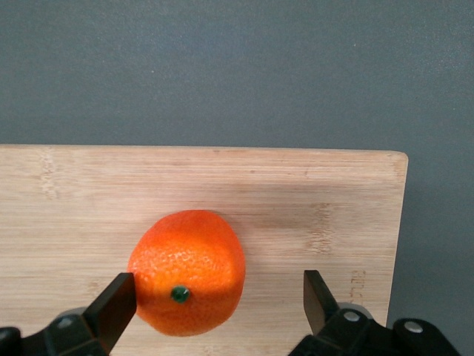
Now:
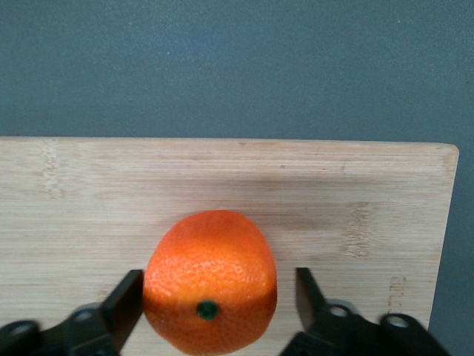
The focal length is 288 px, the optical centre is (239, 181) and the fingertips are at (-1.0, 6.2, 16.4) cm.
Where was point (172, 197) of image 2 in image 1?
[155, 198]
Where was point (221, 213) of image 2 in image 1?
[197, 212]
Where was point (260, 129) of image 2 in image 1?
[234, 138]
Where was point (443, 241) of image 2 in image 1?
[397, 238]
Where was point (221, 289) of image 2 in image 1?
[191, 275]
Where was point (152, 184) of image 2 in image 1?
[138, 186]
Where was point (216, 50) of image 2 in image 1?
[195, 68]
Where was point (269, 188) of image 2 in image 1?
[241, 190]
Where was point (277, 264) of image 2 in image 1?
[248, 258]
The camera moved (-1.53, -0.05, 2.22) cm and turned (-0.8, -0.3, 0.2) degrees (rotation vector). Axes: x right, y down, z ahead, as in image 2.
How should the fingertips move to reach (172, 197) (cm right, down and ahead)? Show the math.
Same point in image 1: (155, 198)
Lens distortion: small
With the camera's turn undone = (155, 198) rotated by (0.8, 0.3, -0.2) degrees = (157, 194)
Parallax in x = 157 - 172 = -15 px
Pixels from centre = 157 - 239 = -82 px
Depth = (focal length * move right - pixels from centre * move ahead) / parallax = (288 * (-1.53) - (-82) * 2.22) / (-15) = (-440.64 - (-182.04)) / (-15) = -258.6 / (-15) = 17.2 cm
Right of the camera = (x - centre x) * depth / focal length = (172 - 239) * 17.2 / 288 = -4.0 cm
Down from the camera = (y - centre y) * depth / focal length = (197 - 181) * 17.2 / 288 = 1.0 cm
From the fingertips = (right, down, depth) - fingertips = (-4.0, 1.0, 17.2) - (-1.0, 6.2, 16.4) = (-3.0, -5.2, 0.8) cm
Between the fingers? no
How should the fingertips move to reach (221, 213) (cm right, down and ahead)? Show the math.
Same point in image 1: (197, 212)
Lens distortion: small
With the camera's turn undone = (197, 212) rotated by (0.8, 0.3, -0.2) degrees = (199, 208)
Parallax in x = 199 - 221 = -22 px
Pixels from centre = 199 - 239 = -40 px
Depth = (focal length * move right - pixels from centre * move ahead) / parallax = (288 * (-1.53) - (-40) * 2.22) / (-22) = (-440.64 - (-88.8)) / (-22) = -351.84 / (-22) = 16.0 cm
Right of the camera = (x - centre x) * depth / focal length = (221 - 239) * 16.0 / 288 = -1.0 cm
Down from the camera = (y - centre y) * depth / focal length = (213 - 181) * 16.0 / 288 = 1.8 cm
From the fingertips = (right, down, depth) - fingertips = (-1.0, 1.8, 16.0) - (-1.0, 6.2, 16.4) = (0.0, -4.4, -0.4) cm
Between the fingers? no
